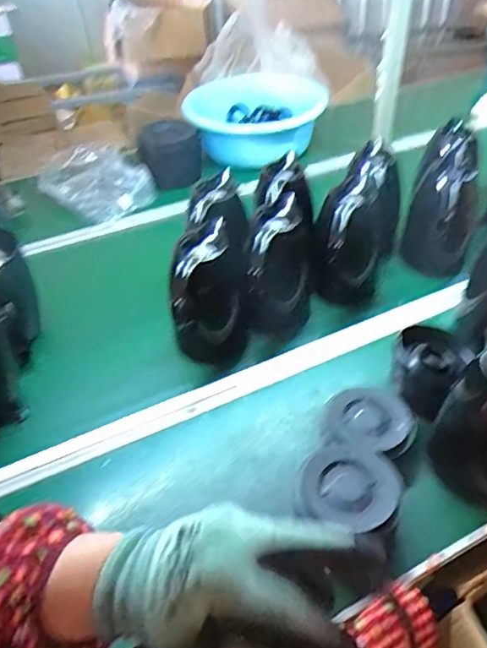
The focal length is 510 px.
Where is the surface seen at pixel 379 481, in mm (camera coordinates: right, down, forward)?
(161, 186, 606)

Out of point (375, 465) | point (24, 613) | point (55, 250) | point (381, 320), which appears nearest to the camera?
point (24, 613)

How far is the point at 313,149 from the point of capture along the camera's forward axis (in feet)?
4.608

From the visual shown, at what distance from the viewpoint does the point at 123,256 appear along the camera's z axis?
1.110 meters

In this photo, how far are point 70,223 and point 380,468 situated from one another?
0.909 m

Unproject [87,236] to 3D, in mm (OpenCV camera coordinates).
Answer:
(-348, -197, 1145)

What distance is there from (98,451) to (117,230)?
59.0cm

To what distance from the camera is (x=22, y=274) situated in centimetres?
78.0

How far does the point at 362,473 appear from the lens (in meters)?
0.613

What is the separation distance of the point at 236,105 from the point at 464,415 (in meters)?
1.208

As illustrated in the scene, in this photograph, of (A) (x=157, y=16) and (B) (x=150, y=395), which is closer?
(B) (x=150, y=395)

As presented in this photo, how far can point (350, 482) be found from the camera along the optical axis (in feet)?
1.987

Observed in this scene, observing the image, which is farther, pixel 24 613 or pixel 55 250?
pixel 55 250

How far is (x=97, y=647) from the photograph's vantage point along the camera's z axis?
0.339m

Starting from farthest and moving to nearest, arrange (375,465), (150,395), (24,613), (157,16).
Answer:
(157,16) → (150,395) → (375,465) → (24,613)

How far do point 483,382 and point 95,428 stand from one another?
1.755 ft

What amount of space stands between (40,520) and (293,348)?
1.860ft

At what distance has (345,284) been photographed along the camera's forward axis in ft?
3.059

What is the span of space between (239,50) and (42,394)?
5.749 ft

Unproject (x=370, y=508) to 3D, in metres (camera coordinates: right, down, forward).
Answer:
(0.144, 0.209, 0.581)

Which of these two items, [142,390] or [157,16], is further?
[157,16]

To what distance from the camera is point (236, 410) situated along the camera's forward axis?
79.4cm

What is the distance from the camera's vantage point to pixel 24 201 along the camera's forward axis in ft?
3.767
